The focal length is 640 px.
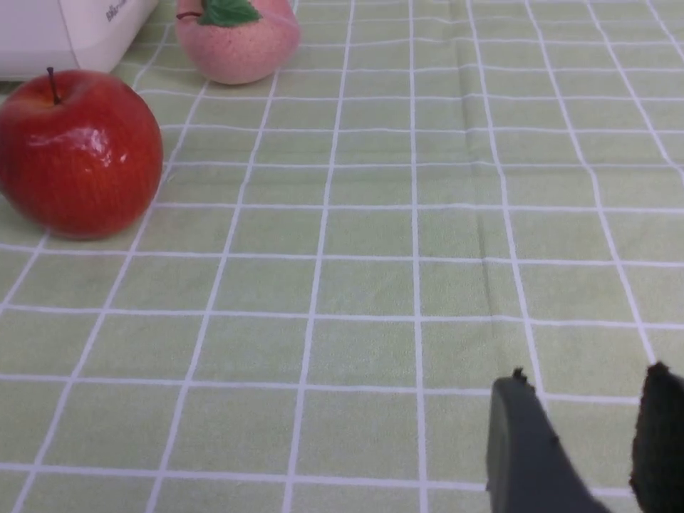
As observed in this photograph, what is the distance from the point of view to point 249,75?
0.429 metres

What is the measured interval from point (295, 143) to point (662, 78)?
0.247 metres

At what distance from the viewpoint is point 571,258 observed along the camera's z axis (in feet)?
1.023

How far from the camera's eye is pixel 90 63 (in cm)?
41.6

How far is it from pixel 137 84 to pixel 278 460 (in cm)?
31.3

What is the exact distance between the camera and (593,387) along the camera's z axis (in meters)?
0.258

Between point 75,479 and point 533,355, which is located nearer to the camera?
point 75,479

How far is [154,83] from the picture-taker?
0.455 meters

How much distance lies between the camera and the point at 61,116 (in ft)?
0.958

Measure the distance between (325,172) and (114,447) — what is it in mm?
192

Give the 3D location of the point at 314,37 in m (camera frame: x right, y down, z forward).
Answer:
(-0.021, -0.168, 0.501)

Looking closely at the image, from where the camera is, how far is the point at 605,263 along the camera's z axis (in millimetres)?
309

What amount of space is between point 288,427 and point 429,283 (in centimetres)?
9.8

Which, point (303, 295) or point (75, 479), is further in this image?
point (303, 295)

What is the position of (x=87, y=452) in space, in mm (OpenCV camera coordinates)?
(-97, 75, 244)

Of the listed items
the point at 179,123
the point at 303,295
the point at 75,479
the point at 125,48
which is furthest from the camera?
the point at 125,48

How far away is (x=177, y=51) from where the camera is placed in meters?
0.495

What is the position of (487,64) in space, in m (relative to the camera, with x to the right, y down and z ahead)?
(0.102, -0.134, 0.456)

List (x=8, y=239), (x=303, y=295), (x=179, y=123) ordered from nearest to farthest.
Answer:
(x=303, y=295) → (x=8, y=239) → (x=179, y=123)

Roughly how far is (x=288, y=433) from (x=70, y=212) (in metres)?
0.150

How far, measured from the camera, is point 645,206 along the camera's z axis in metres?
0.338

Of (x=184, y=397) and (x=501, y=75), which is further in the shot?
(x=501, y=75)

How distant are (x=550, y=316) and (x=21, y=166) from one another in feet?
0.809
